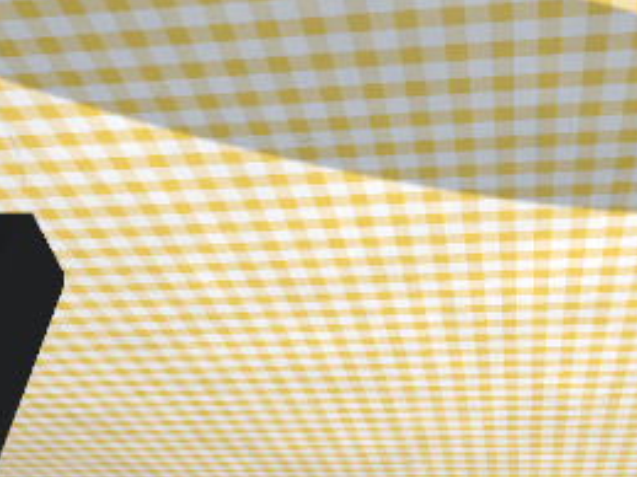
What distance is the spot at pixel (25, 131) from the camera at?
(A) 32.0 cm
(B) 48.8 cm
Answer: (A) 32.0 cm
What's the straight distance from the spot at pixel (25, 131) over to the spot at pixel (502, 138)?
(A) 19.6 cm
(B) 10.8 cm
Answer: (A) 19.6 cm
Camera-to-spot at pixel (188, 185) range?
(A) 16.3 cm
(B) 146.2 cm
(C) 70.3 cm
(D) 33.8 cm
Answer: (D) 33.8 cm
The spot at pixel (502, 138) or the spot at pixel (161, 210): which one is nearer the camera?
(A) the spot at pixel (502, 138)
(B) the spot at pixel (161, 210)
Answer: (A) the spot at pixel (502, 138)
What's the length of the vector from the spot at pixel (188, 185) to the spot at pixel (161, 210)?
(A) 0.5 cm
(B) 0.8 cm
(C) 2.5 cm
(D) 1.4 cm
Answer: (C) 2.5 cm
